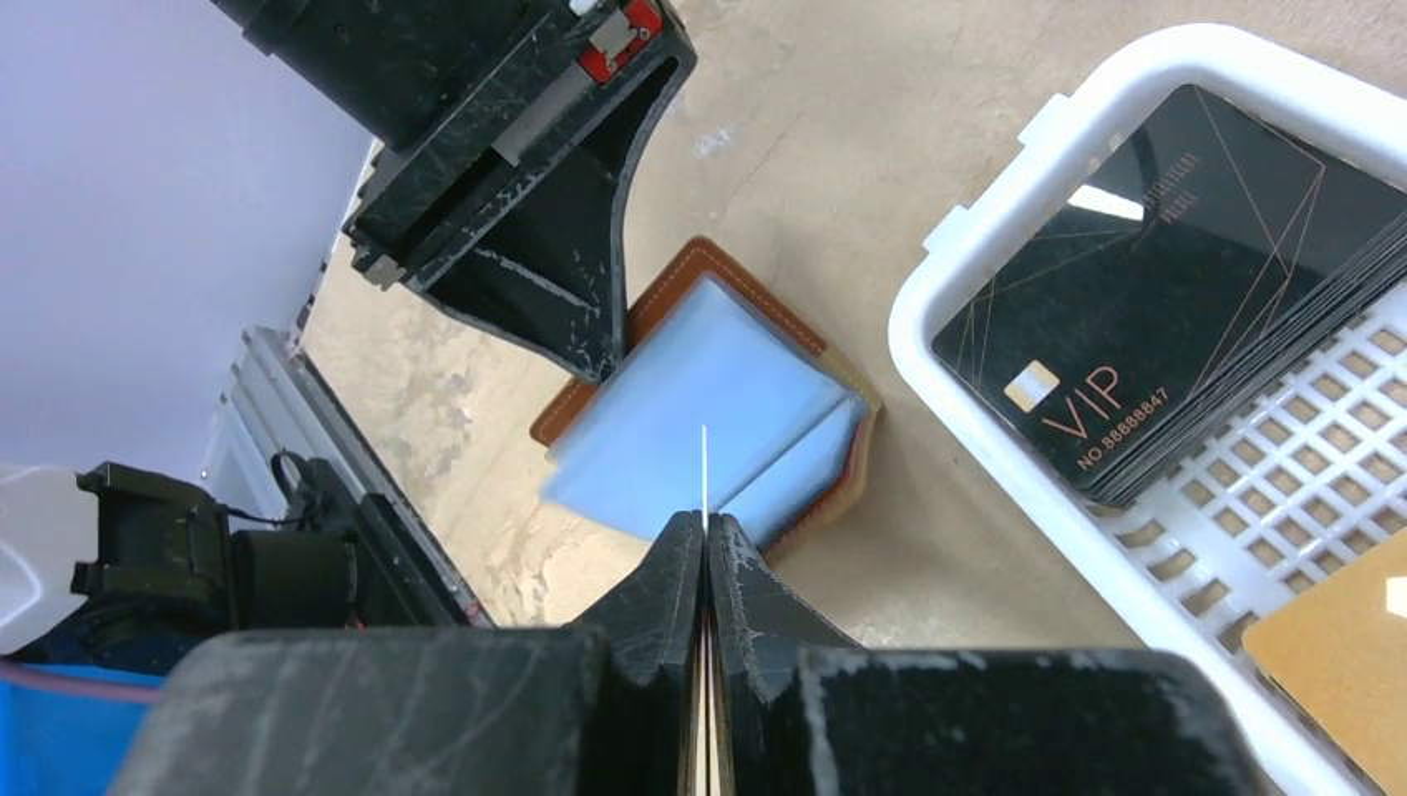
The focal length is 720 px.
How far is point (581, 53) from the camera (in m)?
0.16
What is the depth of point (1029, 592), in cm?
20.4
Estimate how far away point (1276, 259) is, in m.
0.15
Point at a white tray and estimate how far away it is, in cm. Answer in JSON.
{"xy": [1281, 501], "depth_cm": 16.9}
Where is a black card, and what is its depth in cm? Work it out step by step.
Location: (1218, 228)
Opposite edges: (1081, 188), (1255, 357)
Size in the image = sqrt((1255 - 1081)^2 + (357 - 188)^2) = 243 px
Real size: about 5.5 cm
Distance = focal length * real size / size in the image = 720 * 5.5 / 243 = 16.3 cm
